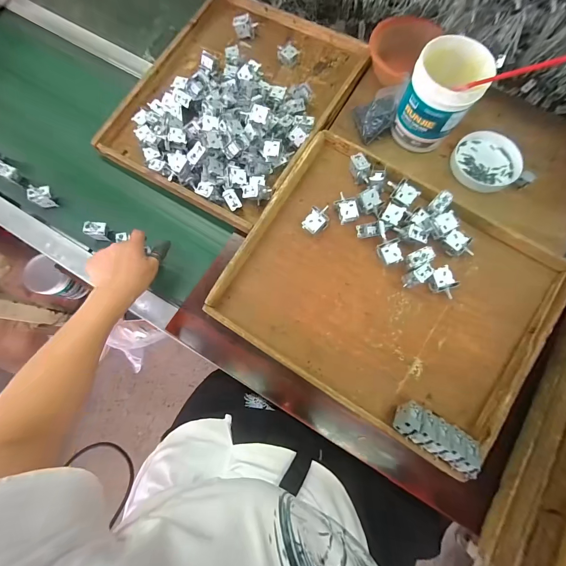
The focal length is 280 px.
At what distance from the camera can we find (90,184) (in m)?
0.624

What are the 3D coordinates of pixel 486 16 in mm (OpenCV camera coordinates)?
(666, -873, 910)

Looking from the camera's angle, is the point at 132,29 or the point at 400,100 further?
the point at 132,29

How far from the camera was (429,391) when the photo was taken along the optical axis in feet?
1.545

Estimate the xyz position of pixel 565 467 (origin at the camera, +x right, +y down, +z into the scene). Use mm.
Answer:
(379, 247, 372)

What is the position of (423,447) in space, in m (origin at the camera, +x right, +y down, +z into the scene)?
(0.215, 0.252, 0.423)

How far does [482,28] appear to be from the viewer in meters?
0.931

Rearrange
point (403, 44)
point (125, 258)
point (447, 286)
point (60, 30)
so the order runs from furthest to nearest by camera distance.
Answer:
point (403, 44) → point (60, 30) → point (447, 286) → point (125, 258)

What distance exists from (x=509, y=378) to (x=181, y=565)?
0.520 meters

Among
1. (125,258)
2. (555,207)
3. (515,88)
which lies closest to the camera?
(125,258)

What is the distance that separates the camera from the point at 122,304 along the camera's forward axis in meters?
0.401

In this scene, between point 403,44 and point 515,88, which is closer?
point 403,44

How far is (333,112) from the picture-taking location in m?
0.577

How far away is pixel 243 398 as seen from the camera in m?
0.487

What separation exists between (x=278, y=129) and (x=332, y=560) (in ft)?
2.063

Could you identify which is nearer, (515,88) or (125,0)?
(125,0)

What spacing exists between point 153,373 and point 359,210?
41.89 inches

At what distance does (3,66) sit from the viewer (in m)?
0.584

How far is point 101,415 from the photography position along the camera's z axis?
112.2 centimetres

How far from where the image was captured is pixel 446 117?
47.0 centimetres

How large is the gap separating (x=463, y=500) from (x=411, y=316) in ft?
1.013

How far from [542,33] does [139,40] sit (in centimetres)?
117.1

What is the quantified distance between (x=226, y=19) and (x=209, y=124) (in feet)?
1.069
